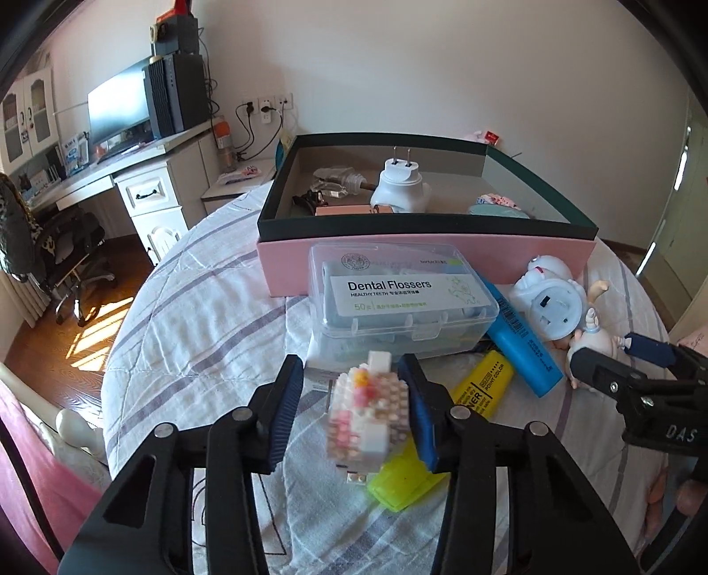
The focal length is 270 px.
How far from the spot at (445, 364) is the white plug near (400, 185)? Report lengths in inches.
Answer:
5.9 in
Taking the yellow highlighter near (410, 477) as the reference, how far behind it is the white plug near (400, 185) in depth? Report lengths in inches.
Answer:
5.0 in
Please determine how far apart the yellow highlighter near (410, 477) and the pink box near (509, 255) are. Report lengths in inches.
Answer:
6.3 in
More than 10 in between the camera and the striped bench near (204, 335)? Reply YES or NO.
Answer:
NO
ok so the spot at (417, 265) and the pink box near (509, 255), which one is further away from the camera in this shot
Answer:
the pink box near (509, 255)
